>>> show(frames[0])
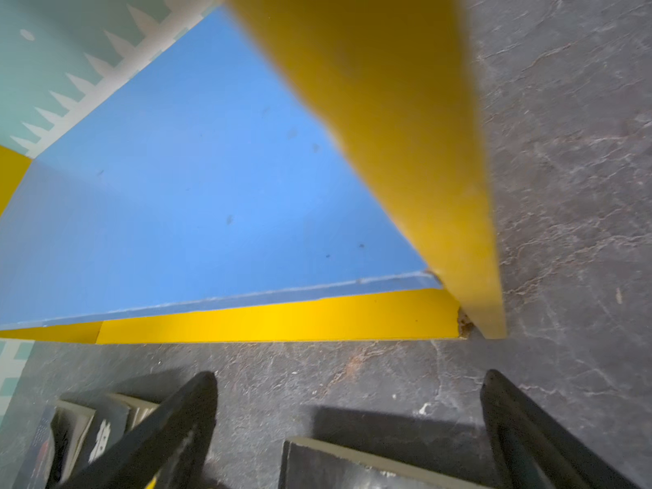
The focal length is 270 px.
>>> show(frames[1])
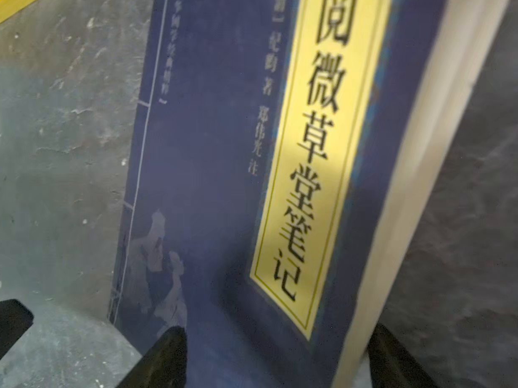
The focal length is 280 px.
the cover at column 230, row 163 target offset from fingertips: left: 1 in / up: 2 in / forward: 1 in
